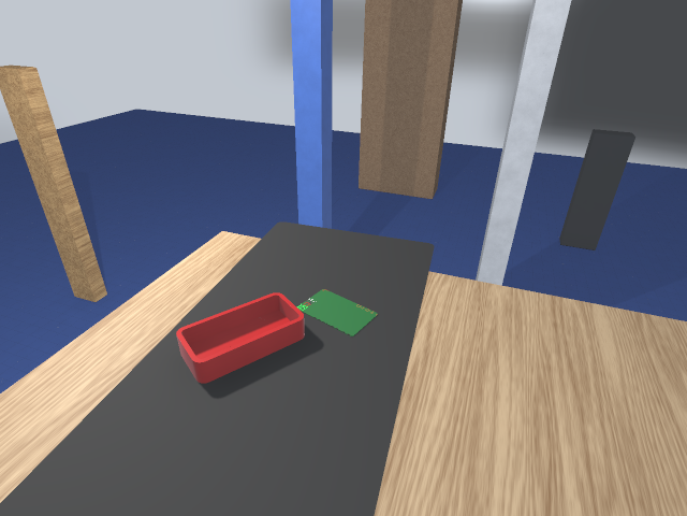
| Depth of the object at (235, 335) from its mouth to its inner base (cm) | 2.2 |
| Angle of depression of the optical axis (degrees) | 30 |
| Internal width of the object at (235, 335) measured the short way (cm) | 5.3 |
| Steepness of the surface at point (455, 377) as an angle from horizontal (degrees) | 0 |
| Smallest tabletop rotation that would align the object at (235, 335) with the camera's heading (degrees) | 52 |
